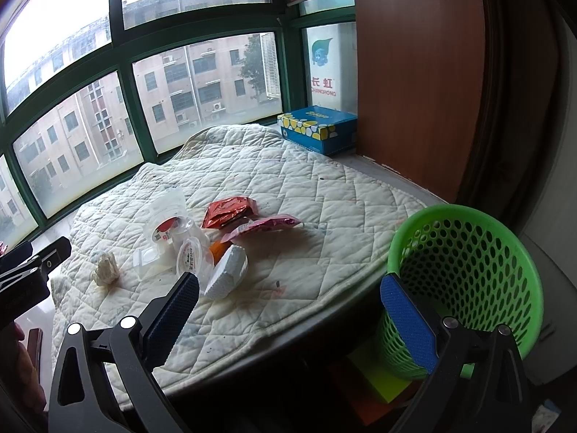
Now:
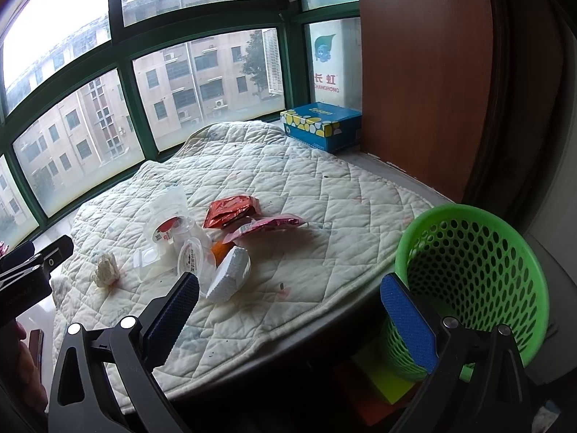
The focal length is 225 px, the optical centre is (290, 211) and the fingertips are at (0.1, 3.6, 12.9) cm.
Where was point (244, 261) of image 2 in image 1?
[242, 260]
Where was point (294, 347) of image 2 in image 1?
[290, 343]
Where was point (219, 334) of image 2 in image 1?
[216, 330]
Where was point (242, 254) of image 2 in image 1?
[240, 252]
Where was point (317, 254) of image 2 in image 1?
[312, 254]
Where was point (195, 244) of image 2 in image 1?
[194, 243]
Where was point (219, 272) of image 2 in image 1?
[217, 270]
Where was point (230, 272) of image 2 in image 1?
[227, 269]
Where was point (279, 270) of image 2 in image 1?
[275, 269]
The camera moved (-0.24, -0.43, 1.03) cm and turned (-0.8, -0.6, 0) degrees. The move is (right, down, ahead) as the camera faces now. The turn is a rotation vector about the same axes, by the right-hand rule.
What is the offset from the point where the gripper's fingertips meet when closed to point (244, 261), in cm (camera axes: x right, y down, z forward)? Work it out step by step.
Same point in image 1: (242, 260)
Lens distortion: small
Corrected for the turn = (242, 260) rotated by (0.8, 0.6, 0) degrees = (245, 257)
Disparity in y = 257 - 261 = -4 px, too small to triangulate
Estimated depth ≈ 27.0 cm
Right of the camera ≈ -5.6 cm
Down from the camera ≈ 6.3 cm
From the fingertips = (right, down, depth) - fingertips = (-5.6, 6.3, 27.0) - (0.1, 3.6, 12.9) = (-5.7, 2.7, 14.1) cm
Is that point where the fingertips would close? no
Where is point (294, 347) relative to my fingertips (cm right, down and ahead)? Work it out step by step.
Same point in image 1: (290, 343)
Lens distortion: too large to triangulate
Estimated depth ≈ 23.2 cm
Right of the camera ≈ 0.5 cm
Down from the camera ≈ 16.2 cm
From the fingertips = (right, down, depth) - fingertips = (0.5, 16.2, 23.2) - (0.1, 3.6, 12.9) = (0.4, 12.6, 10.3) cm
Is that point where the fingertips would close? no
